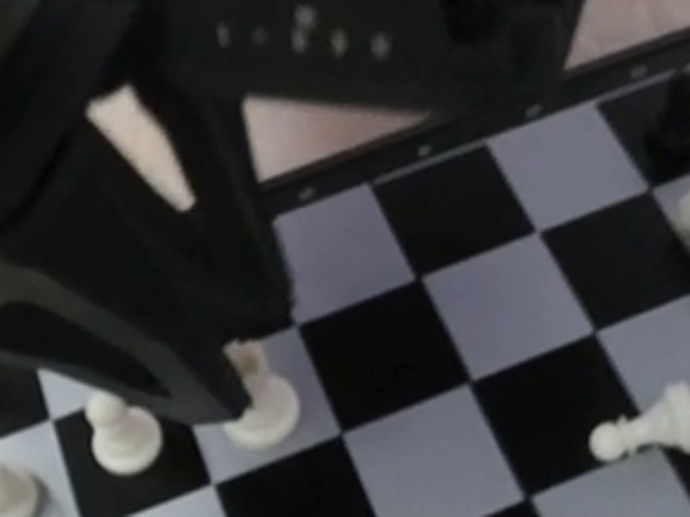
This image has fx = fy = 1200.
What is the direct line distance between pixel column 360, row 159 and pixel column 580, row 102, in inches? 2.4 inches
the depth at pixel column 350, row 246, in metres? 0.302 metres
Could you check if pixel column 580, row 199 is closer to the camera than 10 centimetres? no
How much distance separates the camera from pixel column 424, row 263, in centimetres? 29.7 centimetres
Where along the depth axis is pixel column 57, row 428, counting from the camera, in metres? 0.283 metres
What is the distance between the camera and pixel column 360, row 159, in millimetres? 317 millimetres
